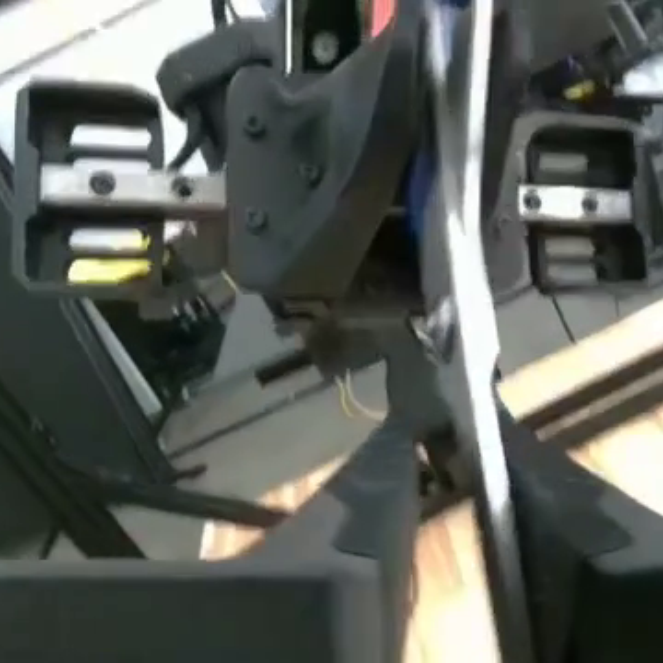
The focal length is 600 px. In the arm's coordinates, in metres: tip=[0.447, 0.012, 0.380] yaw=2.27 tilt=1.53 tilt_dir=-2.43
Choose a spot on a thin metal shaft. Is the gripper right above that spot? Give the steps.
Thin metal shaft: pixel (461, 277)
Spot straight below the gripper: below the picture
Gap right in the picture ~ 0.012 m
Gap up in the picture ~ -0.002 m
Picture right, in the arm's axes = (cos(yaw), sin(yaw)) = (cos(2.27), sin(2.27)) = (-0.644, 0.765)
Picture up, in the arm's axes = (-sin(yaw), cos(yaw)) = (-0.765, -0.644)
Move = gap right * picture right + gap up * picture up = 0.012 * (-0.644, 0.765) + (-0.002) * (-0.765, -0.644) = (-0.006, 0.010) m
Target = tip + move = (0.447, 0.012) + (-0.006, 0.010) = (0.441, 0.022) m
Length of the move = sqrt((-0.006)**2 + 0.010**2) = 0.012 m
Lined up (within 0.02 m)? 0.012 < 0.02, so yes
